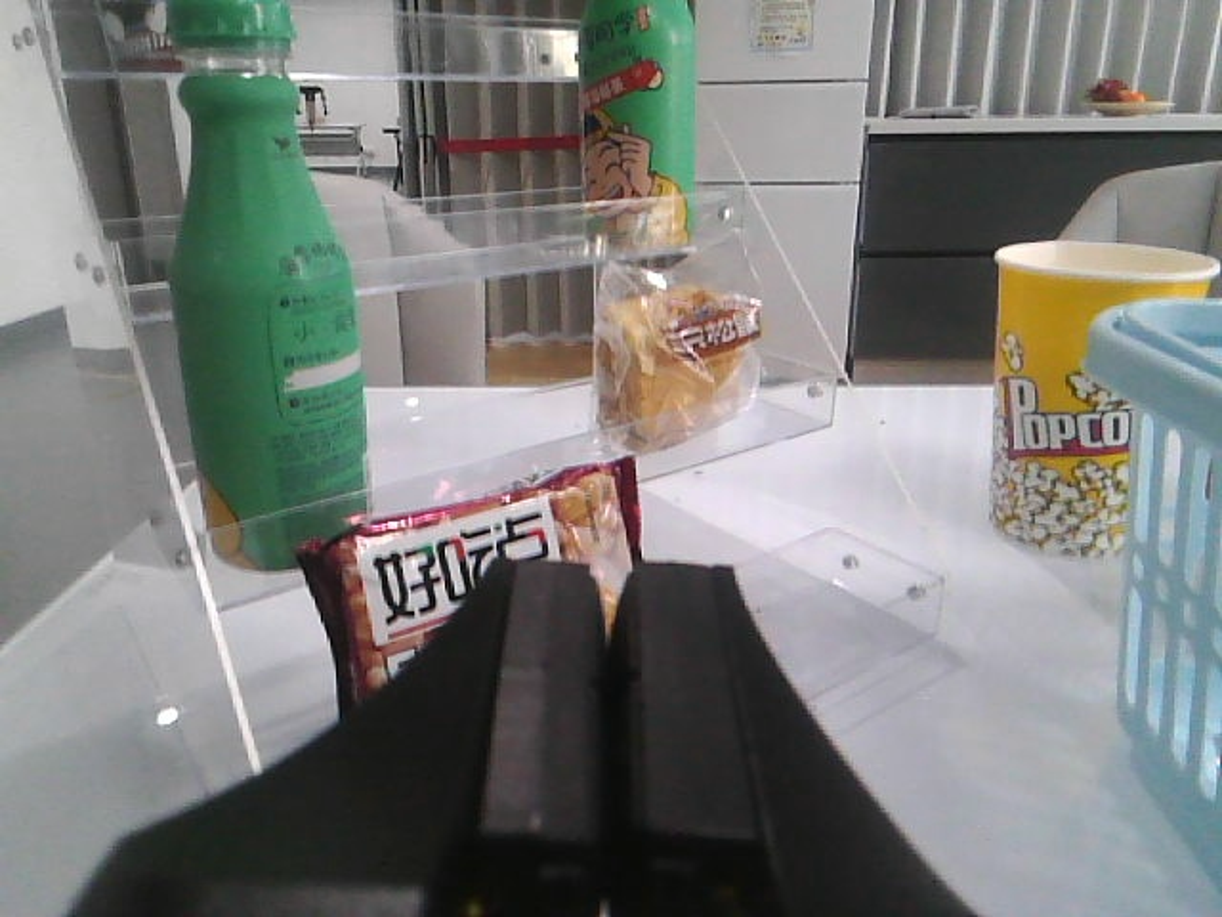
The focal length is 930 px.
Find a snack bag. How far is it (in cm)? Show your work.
Pixel: (676, 362)
Edges: (594, 354), (757, 354)
Span in pixels = 757 - 594 = 163 px
Physical span ≈ 8.4 cm
Distance from the camera = focal length × physical span / span in pixels = 930 × 8.4 / 163 = 47.9 cm
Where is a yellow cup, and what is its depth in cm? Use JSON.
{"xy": [1058, 495], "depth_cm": 57.5}
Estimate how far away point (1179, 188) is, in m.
1.59
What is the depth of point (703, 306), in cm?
47.7
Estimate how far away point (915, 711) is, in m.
0.44
